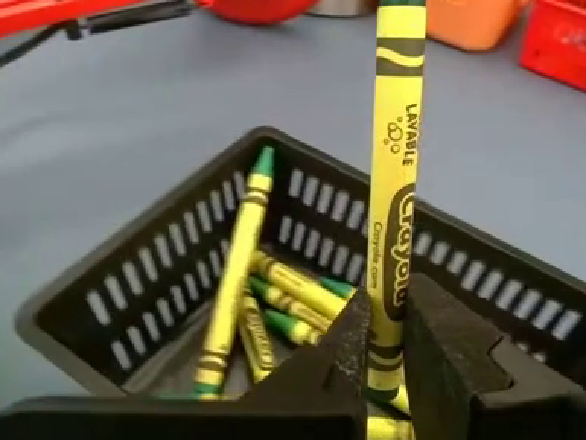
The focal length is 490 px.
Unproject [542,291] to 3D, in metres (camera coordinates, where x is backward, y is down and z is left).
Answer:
(-0.160, 0.024, -0.084)

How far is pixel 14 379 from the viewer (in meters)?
0.174

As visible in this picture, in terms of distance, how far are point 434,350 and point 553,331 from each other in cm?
12.0

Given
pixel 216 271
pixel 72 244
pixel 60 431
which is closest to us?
pixel 60 431

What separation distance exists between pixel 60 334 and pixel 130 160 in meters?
0.133

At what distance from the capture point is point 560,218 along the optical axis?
0.834 feet

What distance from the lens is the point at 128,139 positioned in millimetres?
265

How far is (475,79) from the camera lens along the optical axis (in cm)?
34.5

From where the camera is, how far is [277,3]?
334mm

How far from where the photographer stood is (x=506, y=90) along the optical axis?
0.339m

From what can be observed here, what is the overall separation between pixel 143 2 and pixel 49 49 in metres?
0.089

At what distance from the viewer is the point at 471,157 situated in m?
0.282

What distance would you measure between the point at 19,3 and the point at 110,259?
16.4 centimetres

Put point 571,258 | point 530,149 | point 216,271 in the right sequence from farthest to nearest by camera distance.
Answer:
point 530,149, point 571,258, point 216,271

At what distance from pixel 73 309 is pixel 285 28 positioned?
0.290m

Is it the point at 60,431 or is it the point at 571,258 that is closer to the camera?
the point at 60,431

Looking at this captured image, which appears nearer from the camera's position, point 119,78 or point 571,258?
point 571,258

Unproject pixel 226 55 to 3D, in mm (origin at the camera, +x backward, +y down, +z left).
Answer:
(-333, -111, 45)

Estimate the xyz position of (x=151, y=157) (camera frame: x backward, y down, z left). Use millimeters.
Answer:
(-258, -32, 73)

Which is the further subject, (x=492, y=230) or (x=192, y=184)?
(x=492, y=230)

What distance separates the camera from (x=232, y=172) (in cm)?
18.1

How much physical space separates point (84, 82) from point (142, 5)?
0.061 metres

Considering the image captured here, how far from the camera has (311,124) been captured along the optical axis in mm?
290
